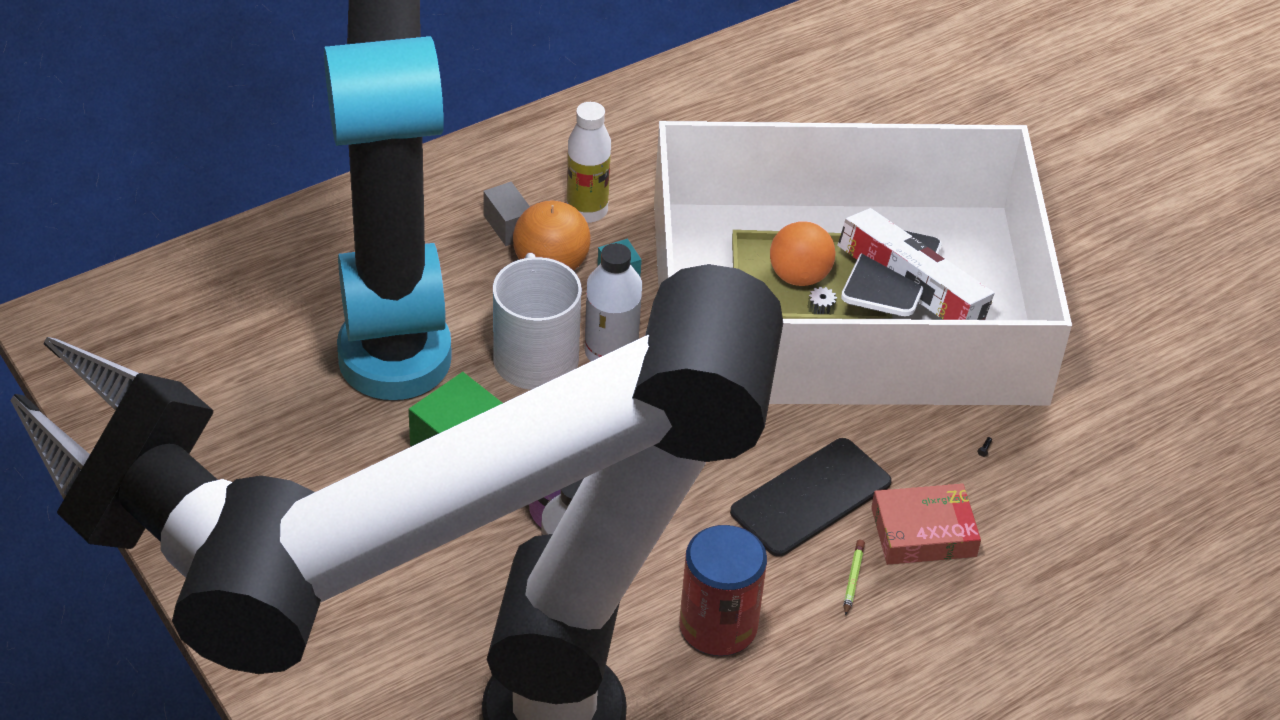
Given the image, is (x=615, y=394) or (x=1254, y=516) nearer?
(x=615, y=394)

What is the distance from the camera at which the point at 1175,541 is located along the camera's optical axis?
7.196 ft

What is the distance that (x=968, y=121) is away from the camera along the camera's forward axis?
2.609 m

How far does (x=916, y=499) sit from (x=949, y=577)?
84 mm

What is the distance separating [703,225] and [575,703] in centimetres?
70.6

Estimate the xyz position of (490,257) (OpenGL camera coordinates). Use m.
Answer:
(-0.162, 0.111, -2.420)

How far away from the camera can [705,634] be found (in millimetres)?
2052

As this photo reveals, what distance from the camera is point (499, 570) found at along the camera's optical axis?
2.132 metres

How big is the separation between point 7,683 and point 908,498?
50.21 inches

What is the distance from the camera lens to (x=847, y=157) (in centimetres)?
244.2

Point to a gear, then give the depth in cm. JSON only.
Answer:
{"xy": [822, 301], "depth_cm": 236.3}

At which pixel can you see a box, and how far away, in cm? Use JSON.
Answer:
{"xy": [925, 524], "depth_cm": 215.8}

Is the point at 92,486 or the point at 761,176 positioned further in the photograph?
the point at 761,176

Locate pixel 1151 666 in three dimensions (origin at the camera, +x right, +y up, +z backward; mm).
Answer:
(479, -287, -2090)

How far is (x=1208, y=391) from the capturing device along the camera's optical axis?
2.332m

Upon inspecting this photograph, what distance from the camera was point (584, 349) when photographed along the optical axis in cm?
233.3

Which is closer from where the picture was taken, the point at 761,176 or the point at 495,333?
the point at 495,333

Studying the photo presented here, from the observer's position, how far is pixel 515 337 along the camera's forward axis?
2.241 metres

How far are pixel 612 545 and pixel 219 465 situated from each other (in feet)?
1.976
